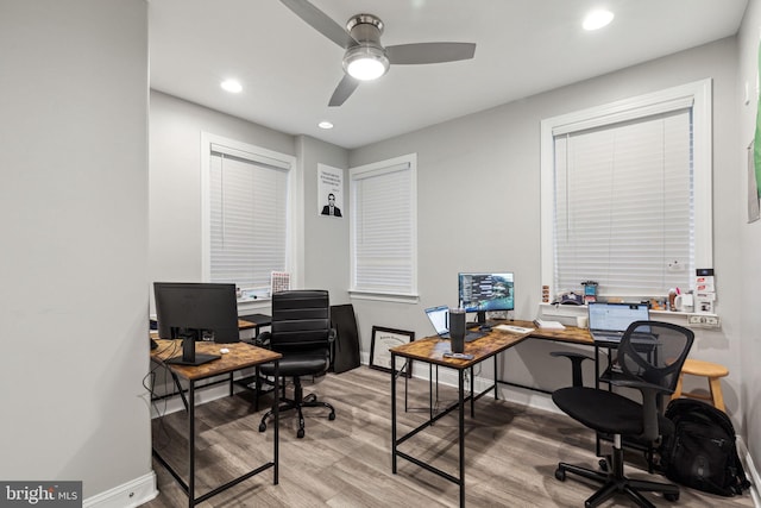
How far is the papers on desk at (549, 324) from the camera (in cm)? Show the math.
Endpoints: (534, 322), (564, 326)
True size ≈ 27.6 cm
Size in the image = sqrt((564 - 534)^2 + (326 - 322)^2) = 30 px
Focal length ≈ 330 px
Distance from the camera = focal length * true size / size in the image = 330 * 27.6 / 30 = 303.6 cm
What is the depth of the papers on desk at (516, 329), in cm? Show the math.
Endpoints: (496, 326), (531, 331)
True size ≈ 31.6 cm
Size in the image = sqrt((531 - 496)^2 + (331 - 326)^2) = 35 px
Distance from the camera = focal length * true size / size in the image = 330 * 31.6 / 35 = 297.9 cm
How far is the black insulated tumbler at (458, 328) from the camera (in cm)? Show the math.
Endpoints: (457, 308), (457, 353)
True size ≈ 29.4 cm
Size in the image = 353 - 308 = 45 px
Distance from the camera = focal length * true size / size in the image = 330 * 29.4 / 45 = 215.6 cm
